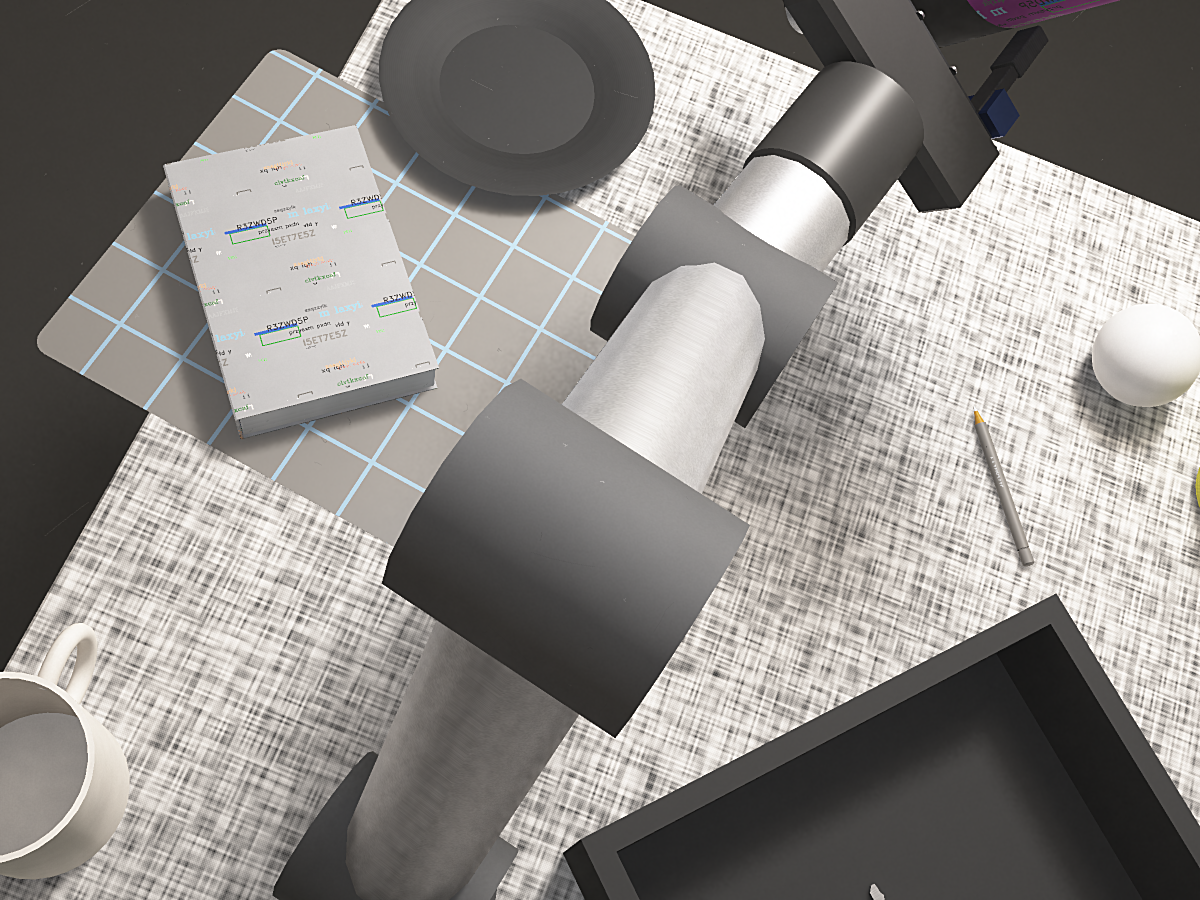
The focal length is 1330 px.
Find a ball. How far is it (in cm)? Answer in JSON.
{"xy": [1147, 355], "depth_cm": 83.0}
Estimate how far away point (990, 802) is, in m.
0.768
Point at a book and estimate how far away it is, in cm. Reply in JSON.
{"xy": [300, 280], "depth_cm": 79.7}
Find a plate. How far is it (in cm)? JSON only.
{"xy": [518, 90], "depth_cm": 90.2}
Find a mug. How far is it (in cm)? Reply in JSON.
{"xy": [56, 766], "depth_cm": 70.1}
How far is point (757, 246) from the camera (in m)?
0.585
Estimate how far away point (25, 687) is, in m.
0.650
